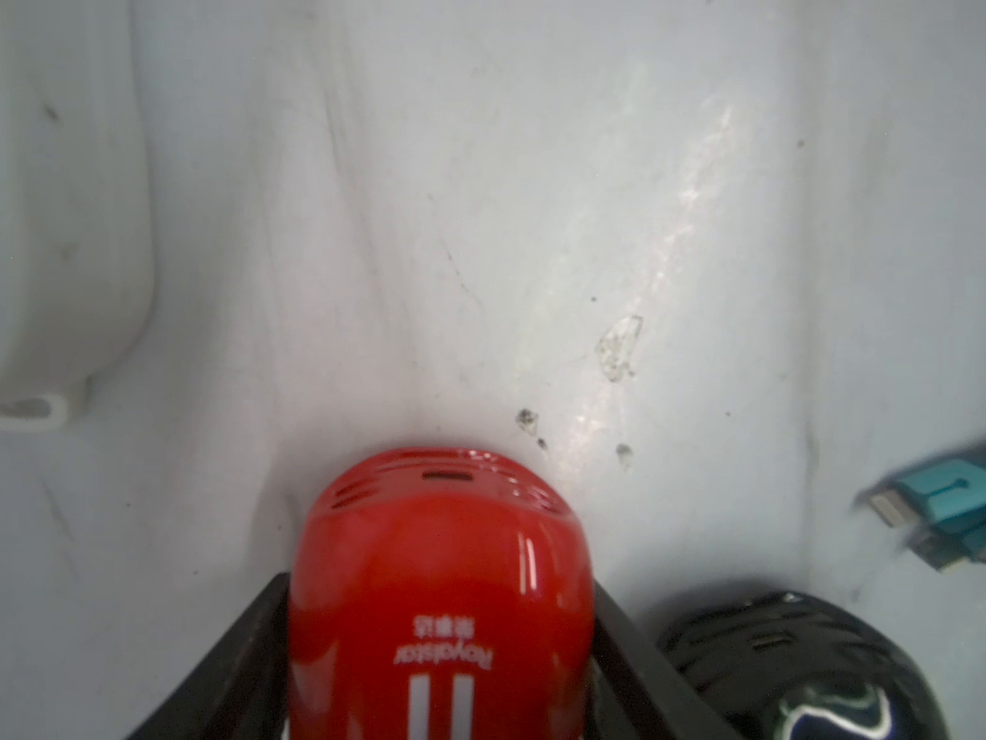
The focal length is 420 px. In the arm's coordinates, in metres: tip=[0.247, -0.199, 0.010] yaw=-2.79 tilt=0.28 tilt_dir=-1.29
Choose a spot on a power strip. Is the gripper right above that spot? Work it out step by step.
Power strip: pixel (2, 242)
Where the gripper would land: (434, 586)
Error right in the picture ≈ -0.059 m
Error up in the picture ≈ 0.072 m
Picture right, in the arm's axes = (cos(yaw), sin(yaw)) = (cos(-2.79), sin(-2.79)) = (-0.939, -0.344)
Picture up, in the arm's axes = (-sin(yaw), cos(yaw)) = (0.344, -0.939)
Move = error right × picture right + error up × picture up = -0.059 × (-0.939, -0.344) + 0.072 × (0.344, -0.939) = (0.080, -0.047) m
New position = tip + move = (0.247, -0.199) + (0.080, -0.047) = (0.327, -0.246) m
Length of the move = √(0.080² + (-0.047)²) = 0.093 m
Lined up (within 0.02 m)? 0.093 ≥ 0.02, so no
